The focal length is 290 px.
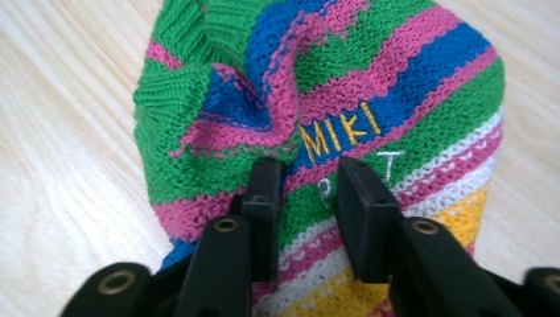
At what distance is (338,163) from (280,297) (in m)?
0.04

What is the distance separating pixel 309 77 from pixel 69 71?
11.3 cm

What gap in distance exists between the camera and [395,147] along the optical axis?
0.307 ft

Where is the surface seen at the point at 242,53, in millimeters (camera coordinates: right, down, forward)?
(-12, -34, 92)

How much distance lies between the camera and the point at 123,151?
124mm

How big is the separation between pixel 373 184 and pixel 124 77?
0.390 feet

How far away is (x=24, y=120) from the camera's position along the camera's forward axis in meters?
0.13

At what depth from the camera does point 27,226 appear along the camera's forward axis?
4.65 inches

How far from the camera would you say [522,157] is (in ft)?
0.39

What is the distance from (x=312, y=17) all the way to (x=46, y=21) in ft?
0.43

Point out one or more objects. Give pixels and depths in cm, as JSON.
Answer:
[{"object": "striped knit", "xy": [370, 79], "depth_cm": 9.9}]

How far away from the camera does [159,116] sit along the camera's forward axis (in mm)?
91

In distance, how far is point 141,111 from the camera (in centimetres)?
9.8

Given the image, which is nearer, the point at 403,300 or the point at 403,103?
the point at 403,300

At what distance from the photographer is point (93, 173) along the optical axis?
12.2 centimetres

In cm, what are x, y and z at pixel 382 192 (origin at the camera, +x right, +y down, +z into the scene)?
(2.6, 0.8, 7.2)

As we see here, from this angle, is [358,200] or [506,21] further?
[506,21]

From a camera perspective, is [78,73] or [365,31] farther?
[78,73]
